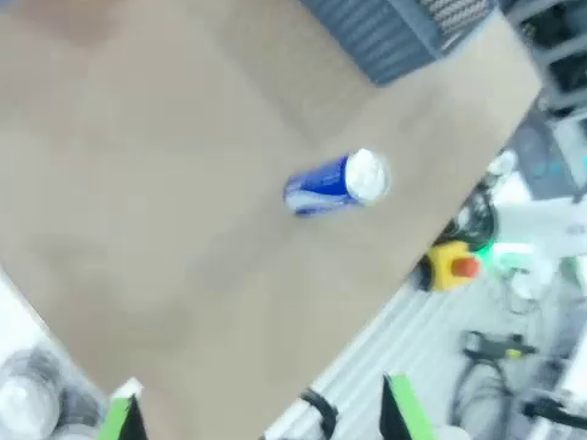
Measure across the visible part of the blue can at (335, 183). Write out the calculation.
Real span ≈ 4.7 cm
Endpoints: (327, 162), (344, 206)
Span in pixels = √((344 - 327)² + (206 - 162)²) = 47 px
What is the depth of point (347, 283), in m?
0.53
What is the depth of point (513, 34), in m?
0.68
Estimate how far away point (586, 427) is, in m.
0.68
